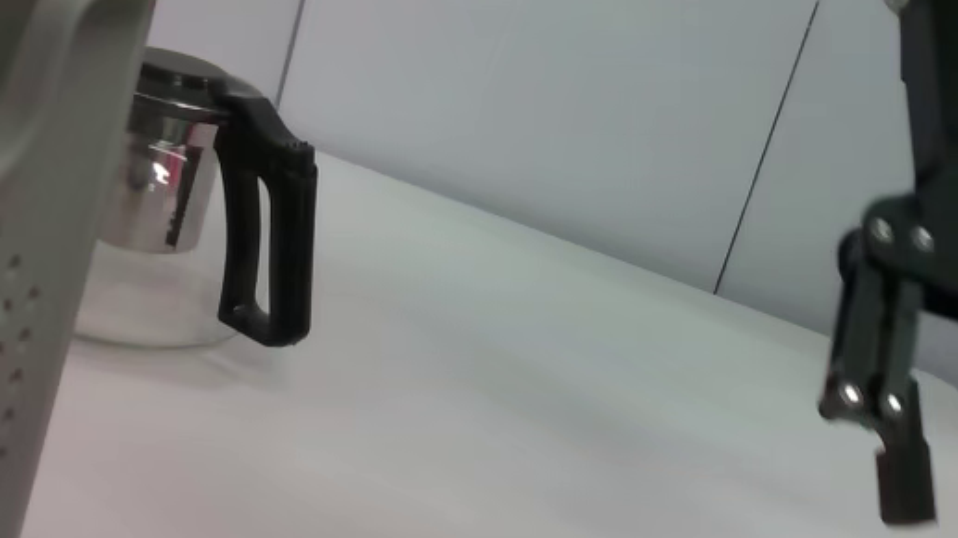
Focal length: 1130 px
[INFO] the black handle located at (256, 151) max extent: 107 mm
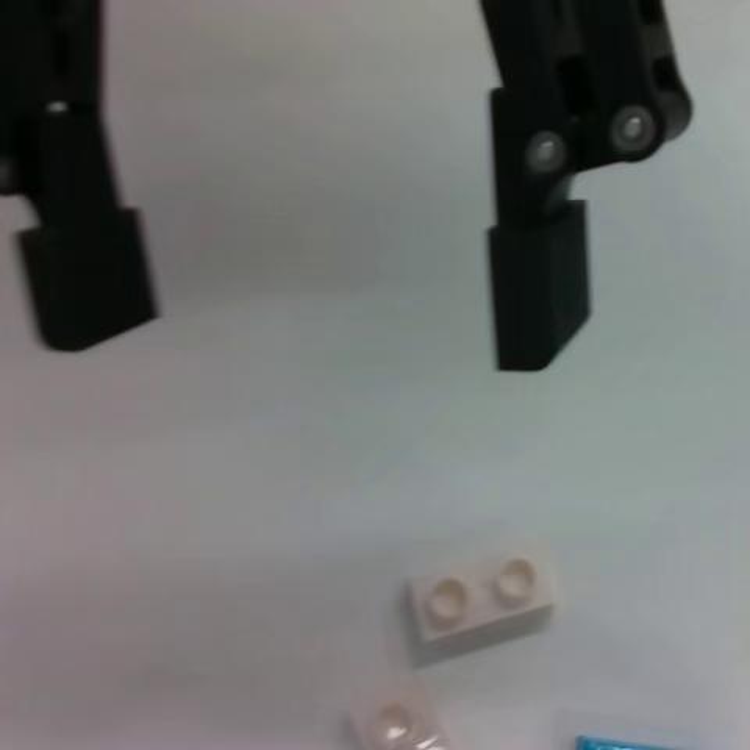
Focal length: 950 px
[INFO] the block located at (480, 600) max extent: 32 mm
